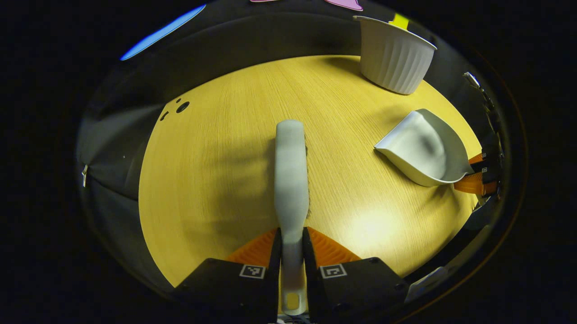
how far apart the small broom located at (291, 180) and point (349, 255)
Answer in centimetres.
~9.0 cm.

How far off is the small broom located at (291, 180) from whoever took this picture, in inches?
~5.1 in.

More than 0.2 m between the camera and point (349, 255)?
No.

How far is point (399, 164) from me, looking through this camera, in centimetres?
~17.1 cm.

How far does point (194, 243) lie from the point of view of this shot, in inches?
~6.3 in.

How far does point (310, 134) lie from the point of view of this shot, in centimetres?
~21.5 cm.

